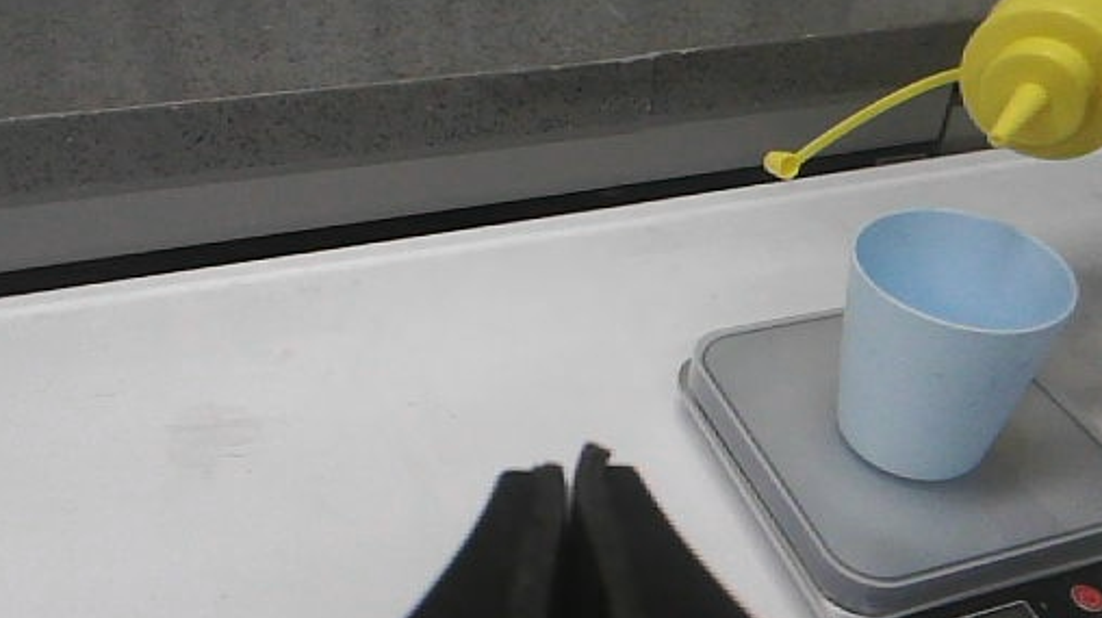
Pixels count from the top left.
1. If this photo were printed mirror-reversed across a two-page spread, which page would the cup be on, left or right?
left
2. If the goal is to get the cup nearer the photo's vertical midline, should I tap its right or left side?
right
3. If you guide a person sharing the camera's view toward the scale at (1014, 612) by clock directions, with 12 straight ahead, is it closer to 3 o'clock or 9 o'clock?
3 o'clock
